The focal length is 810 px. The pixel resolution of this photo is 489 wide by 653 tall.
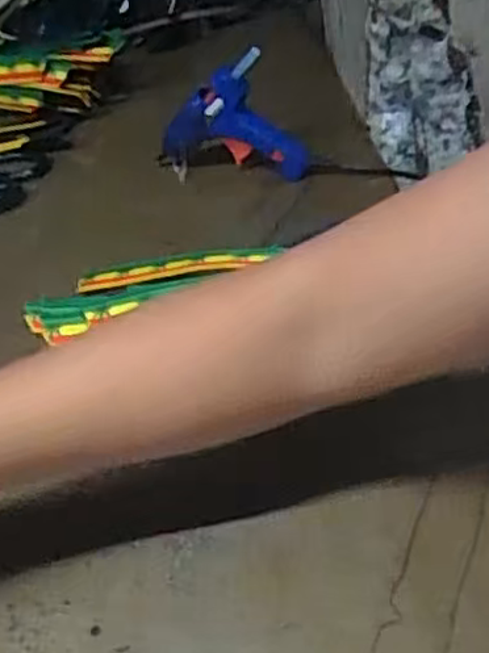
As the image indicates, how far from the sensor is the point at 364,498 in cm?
41.3

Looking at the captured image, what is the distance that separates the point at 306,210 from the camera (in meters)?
0.67

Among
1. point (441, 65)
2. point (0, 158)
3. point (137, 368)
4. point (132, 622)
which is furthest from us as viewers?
point (0, 158)

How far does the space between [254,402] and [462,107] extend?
38.9 centimetres

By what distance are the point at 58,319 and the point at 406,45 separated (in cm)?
33.6

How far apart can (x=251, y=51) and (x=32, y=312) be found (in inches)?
10.08

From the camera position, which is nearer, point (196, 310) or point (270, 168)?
point (196, 310)

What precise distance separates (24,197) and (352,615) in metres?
0.53

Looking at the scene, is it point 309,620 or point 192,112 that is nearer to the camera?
point 309,620

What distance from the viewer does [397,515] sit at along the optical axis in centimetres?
40.1

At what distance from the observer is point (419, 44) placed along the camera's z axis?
608 mm

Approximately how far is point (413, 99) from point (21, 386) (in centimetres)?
44.9

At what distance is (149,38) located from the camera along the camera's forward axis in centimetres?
100.2

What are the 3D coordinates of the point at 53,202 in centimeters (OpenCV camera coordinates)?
(-17.6, -11.4, 74.6)

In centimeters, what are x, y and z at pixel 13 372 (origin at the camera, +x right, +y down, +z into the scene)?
(-9.9, 2.0, 34.8)

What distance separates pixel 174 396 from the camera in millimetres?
342

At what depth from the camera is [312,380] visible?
0.34m

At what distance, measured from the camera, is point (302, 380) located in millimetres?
335

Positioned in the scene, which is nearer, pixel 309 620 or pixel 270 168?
pixel 309 620

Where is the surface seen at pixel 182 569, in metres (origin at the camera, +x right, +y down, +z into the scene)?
(-0.031, 0.121, 0.404)

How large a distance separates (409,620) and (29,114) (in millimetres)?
696

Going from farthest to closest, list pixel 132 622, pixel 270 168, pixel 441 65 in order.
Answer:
pixel 270 168, pixel 441 65, pixel 132 622

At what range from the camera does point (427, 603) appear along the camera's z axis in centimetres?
36.5
